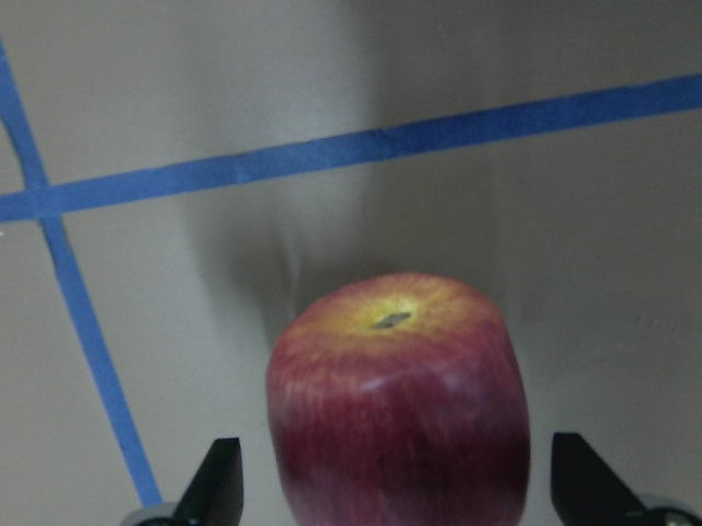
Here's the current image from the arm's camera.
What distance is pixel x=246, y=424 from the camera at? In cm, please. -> About 19.7 cm
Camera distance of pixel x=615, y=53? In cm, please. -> About 14.6 cm
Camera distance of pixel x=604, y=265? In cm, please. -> About 16.7 cm
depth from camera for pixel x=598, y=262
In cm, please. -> About 16.6 cm
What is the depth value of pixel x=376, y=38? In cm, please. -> About 14.9 cm
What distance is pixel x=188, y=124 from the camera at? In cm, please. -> About 16.0 cm
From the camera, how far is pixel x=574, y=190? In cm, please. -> About 15.9 cm
